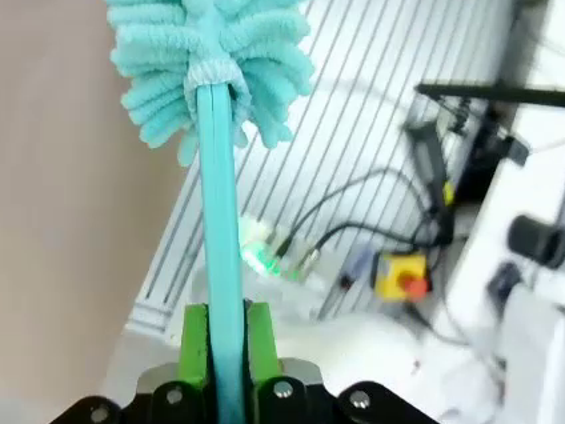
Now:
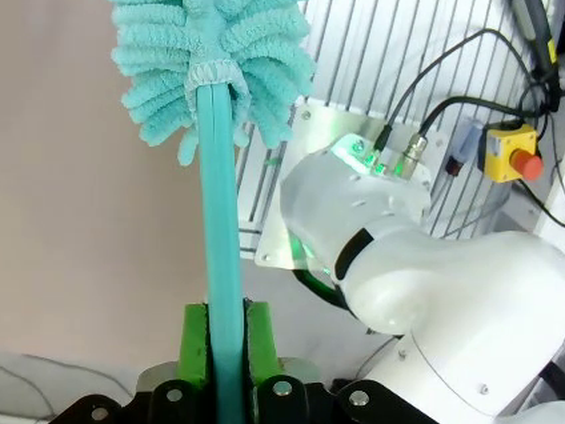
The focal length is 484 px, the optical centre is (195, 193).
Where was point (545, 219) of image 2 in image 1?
[427, 333]
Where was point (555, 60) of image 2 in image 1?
[451, 201]
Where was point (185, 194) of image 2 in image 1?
[113, 259]
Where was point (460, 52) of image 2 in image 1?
[362, 185]
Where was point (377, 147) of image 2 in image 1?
[278, 254]
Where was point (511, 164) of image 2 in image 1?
[398, 284]
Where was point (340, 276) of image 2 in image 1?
hidden
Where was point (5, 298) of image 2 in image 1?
out of view
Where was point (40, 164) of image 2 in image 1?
[5, 211]
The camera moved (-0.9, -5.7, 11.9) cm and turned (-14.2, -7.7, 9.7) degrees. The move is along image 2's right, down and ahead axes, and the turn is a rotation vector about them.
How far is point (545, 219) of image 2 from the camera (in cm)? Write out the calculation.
In image 1: (427, 333)
Lens distortion: too large to triangulate
Estimated depth ≈ 58.1 cm
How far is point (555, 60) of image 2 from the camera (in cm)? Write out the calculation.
In image 1: (451, 201)
Lens distortion: too large to triangulate
Estimated depth ≈ 56.0 cm
